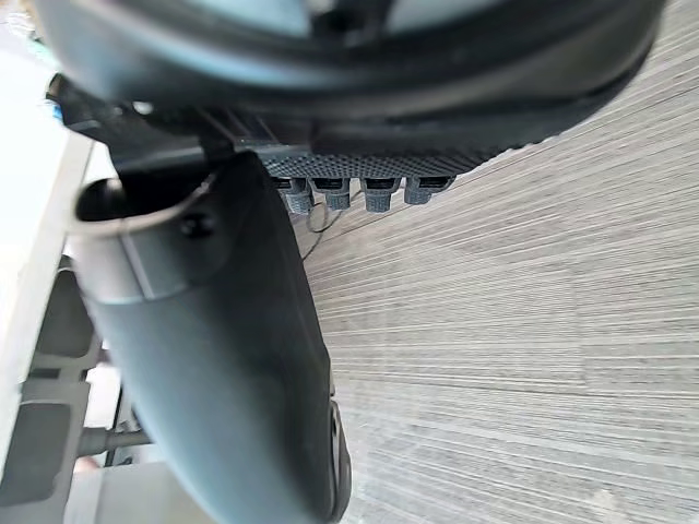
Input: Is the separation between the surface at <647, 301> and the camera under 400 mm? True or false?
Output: False.
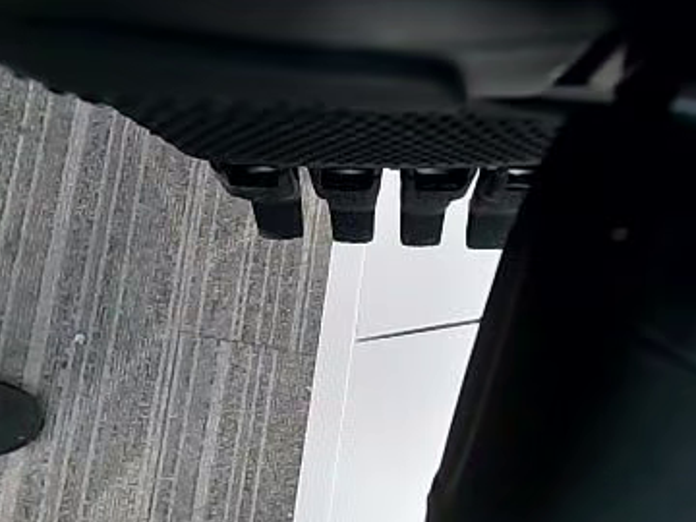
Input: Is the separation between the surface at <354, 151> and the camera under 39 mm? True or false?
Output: False.
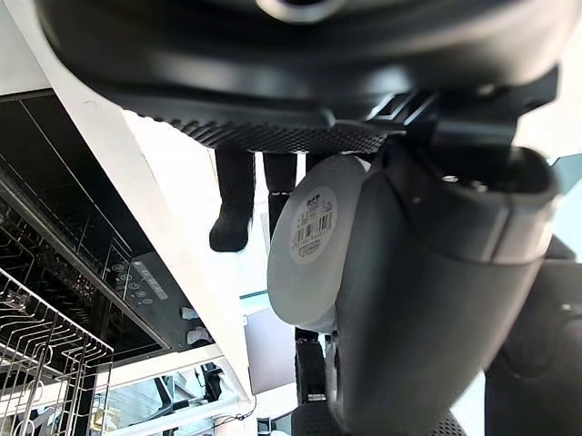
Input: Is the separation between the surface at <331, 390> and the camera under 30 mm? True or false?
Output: False.
